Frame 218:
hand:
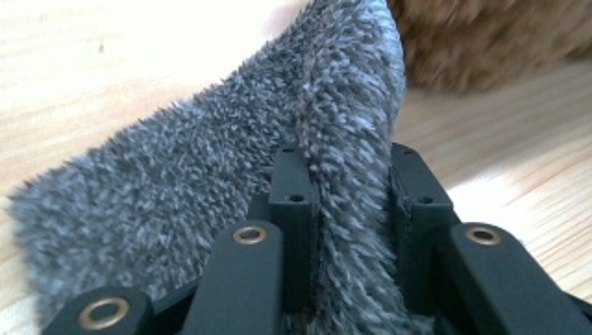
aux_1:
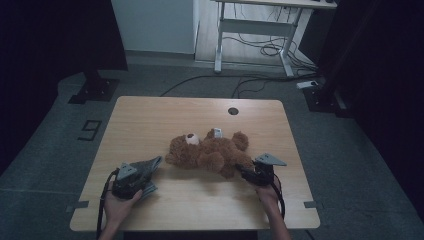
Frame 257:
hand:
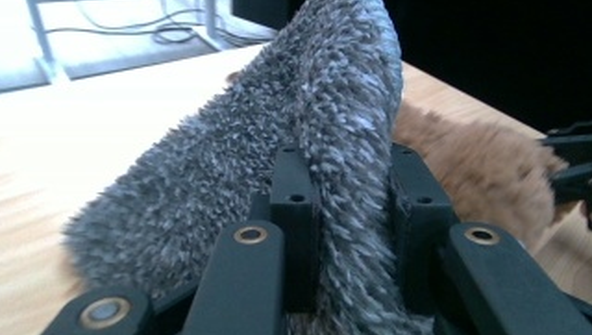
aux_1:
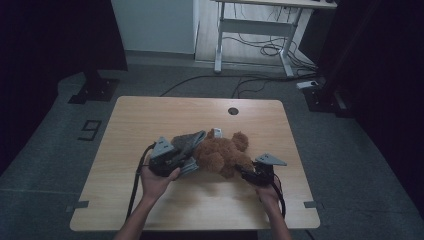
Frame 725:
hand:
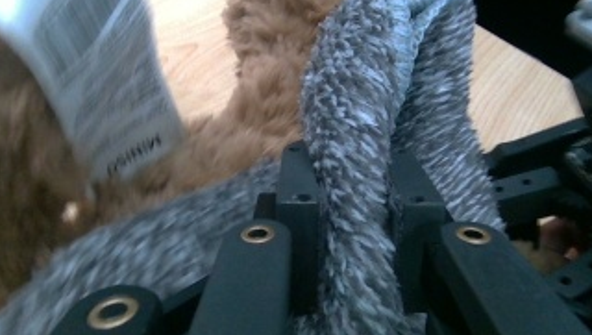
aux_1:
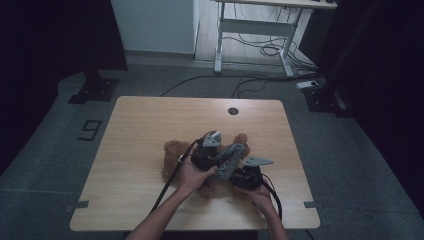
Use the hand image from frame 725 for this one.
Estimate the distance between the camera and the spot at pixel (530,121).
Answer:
Approx. 31 cm
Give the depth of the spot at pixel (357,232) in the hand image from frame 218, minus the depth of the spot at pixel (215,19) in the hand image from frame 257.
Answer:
-205 cm
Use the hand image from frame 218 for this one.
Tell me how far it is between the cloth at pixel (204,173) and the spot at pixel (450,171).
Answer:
Approx. 11 cm
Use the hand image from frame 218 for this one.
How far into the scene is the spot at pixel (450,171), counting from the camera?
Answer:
Approx. 18 cm
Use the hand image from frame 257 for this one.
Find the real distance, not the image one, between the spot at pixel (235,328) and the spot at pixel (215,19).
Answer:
Approx. 227 cm
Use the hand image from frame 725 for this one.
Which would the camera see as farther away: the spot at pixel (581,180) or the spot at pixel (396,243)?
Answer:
The spot at pixel (581,180)
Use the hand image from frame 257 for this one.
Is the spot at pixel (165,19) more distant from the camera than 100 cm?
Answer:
Yes
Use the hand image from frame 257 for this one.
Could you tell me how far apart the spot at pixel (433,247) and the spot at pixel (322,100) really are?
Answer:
Approx. 5 cm
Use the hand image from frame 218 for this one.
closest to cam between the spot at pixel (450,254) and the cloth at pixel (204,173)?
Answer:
The spot at pixel (450,254)
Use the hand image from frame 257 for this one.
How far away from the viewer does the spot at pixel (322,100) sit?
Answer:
Approx. 10 cm
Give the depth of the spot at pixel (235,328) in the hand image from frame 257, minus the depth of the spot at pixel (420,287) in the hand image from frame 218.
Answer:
-3 cm
